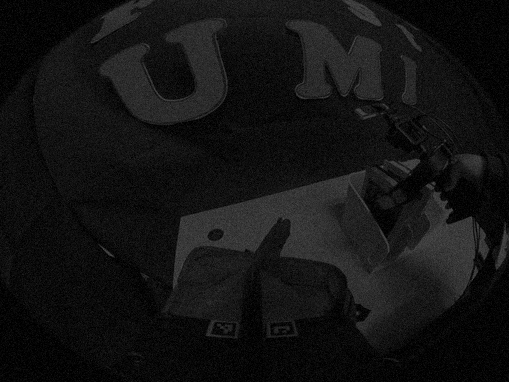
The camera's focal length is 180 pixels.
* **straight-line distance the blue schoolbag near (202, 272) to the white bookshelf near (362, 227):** 41.8 cm
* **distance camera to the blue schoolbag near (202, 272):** 36.0 cm
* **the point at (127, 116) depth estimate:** 36.2 cm
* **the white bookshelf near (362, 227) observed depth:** 40.9 cm
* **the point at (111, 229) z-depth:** 50.5 cm
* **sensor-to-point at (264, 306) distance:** 8.4 cm
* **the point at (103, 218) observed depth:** 47.0 cm
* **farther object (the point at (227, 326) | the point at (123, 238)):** the point at (123, 238)
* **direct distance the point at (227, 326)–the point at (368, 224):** 43.2 cm
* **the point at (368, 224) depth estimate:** 37.5 cm
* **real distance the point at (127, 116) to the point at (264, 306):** 54.3 cm
